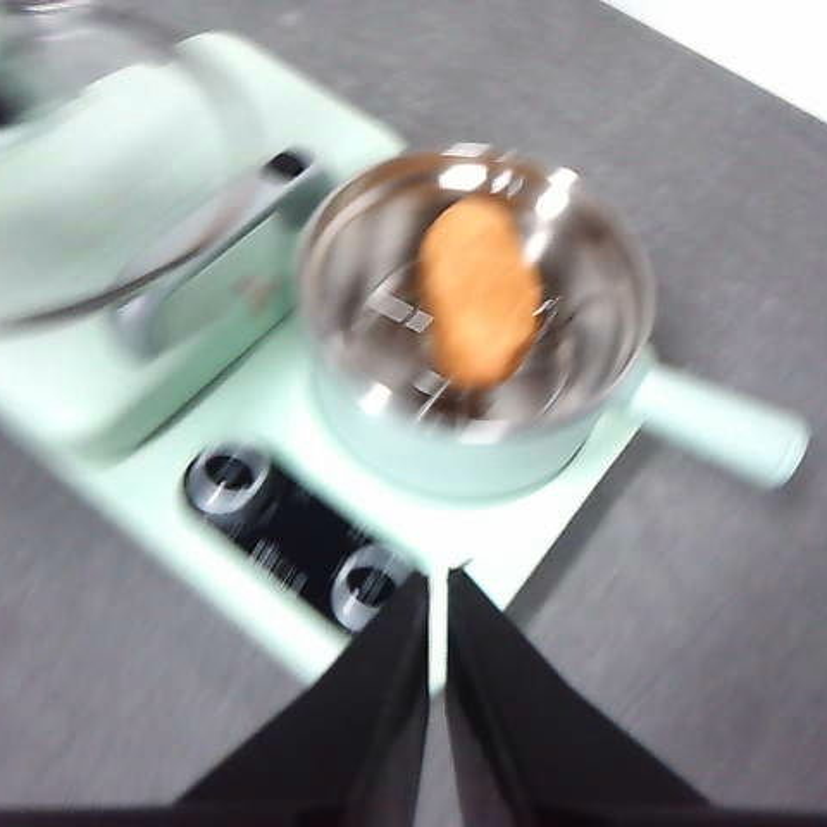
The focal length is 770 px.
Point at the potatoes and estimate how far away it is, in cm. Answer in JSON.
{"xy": [476, 286], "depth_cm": 34.7}
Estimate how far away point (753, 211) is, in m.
0.577
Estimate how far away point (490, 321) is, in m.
0.342
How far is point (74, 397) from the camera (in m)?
0.352
